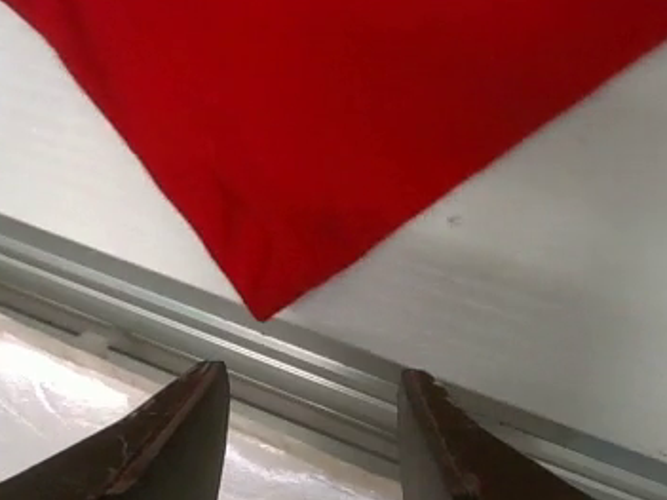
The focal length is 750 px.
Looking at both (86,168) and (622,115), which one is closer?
(622,115)

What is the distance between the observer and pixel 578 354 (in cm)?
15.4

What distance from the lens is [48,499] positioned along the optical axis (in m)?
0.079

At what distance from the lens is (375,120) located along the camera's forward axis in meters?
0.141

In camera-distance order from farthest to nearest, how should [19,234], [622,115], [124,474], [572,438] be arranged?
[19,234]
[572,438]
[622,115]
[124,474]

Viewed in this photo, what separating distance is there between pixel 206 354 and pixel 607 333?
100 mm

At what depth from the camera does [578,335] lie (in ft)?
0.499

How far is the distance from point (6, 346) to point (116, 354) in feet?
0.128

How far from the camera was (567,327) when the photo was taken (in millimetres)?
152

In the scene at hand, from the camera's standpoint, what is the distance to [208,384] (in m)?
0.127

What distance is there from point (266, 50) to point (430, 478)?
0.087m

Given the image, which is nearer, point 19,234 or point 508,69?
point 508,69

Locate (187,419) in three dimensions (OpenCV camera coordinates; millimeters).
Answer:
(-22, 25, 109)

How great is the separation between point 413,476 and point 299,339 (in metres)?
0.075

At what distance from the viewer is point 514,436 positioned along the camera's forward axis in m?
0.172

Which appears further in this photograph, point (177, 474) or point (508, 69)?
point (508, 69)

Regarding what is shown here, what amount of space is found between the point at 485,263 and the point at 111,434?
8.2 cm

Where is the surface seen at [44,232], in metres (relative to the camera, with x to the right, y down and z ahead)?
(-0.074, -0.004, 0.193)

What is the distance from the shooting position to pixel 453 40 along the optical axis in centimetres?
12.9

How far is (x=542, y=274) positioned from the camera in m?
0.148

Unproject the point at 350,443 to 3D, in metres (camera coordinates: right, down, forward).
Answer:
(0.005, 0.051, 0.193)

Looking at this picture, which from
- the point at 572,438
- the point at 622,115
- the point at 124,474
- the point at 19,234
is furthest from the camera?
the point at 19,234

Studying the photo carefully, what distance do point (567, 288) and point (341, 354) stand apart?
57mm
